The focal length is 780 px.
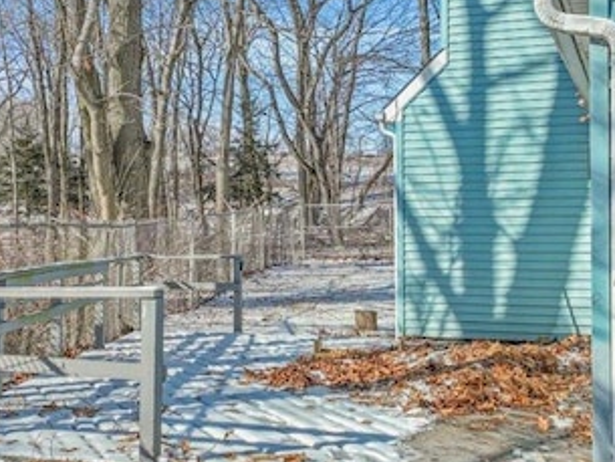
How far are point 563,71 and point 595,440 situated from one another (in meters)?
5.35

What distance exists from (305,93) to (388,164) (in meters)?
4.00

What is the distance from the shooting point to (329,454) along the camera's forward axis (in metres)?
4.56

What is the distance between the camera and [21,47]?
24345 mm

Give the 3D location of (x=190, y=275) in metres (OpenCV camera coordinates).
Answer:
(-1.96, 0.73, 13.02)

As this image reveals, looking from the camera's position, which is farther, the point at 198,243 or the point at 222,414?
the point at 198,243

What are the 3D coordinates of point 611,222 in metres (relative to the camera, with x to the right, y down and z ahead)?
(1.41, -0.04, 3.68)

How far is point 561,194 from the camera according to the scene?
8.24 meters

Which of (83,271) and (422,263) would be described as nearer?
(83,271)

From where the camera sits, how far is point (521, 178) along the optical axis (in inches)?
330

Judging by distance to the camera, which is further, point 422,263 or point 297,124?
point 297,124

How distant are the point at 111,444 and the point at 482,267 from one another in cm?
497

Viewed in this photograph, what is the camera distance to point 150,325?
439 cm

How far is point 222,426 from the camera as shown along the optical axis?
199 inches

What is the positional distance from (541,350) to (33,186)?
87.8 ft

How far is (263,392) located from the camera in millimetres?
5968

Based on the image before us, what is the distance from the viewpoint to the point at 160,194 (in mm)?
24576

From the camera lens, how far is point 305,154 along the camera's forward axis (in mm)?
29093

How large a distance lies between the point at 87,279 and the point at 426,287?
3.76 metres

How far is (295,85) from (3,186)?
12.4 meters

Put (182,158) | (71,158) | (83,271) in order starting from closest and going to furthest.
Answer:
(83,271) → (71,158) → (182,158)

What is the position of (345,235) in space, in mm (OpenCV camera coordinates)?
(1153, 109, 23963)

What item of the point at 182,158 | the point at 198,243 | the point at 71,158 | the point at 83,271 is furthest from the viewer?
the point at 182,158
